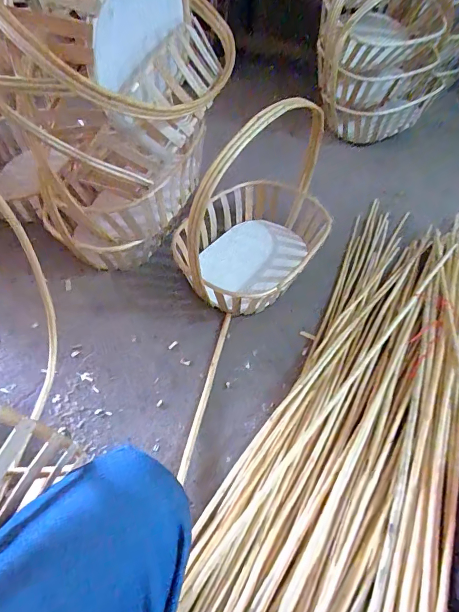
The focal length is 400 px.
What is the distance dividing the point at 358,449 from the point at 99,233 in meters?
0.662

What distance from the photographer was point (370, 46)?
1.166 metres

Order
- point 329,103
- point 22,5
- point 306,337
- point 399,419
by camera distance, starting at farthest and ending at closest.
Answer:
point 329,103, point 306,337, point 399,419, point 22,5

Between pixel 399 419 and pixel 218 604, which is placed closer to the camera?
pixel 218 604

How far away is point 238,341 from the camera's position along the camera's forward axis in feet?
2.870

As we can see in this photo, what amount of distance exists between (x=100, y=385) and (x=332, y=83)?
115.6 centimetres

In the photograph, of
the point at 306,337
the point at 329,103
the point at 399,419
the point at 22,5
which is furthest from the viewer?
the point at 329,103

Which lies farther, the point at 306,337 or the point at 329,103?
the point at 329,103

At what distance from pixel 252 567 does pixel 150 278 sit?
2.048 feet

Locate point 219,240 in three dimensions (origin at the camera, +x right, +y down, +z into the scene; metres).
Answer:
(-0.026, -0.167, 1.024)

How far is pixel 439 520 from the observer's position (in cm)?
60.5

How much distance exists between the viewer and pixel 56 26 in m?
0.555

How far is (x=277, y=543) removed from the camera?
618 millimetres

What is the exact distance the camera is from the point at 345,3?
3.723 ft

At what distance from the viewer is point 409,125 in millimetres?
1366

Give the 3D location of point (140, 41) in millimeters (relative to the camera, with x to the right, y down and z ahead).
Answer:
(-157, -468, 706)

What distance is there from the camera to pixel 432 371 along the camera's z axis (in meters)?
0.769

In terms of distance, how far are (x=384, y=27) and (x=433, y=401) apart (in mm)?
1302

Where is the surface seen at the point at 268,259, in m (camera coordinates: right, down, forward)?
(0.097, -0.116, 0.992)

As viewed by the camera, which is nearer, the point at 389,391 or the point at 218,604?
the point at 218,604

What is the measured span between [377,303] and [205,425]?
473 mm

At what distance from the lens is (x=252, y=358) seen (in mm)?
854

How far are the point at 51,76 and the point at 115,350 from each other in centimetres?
49.8
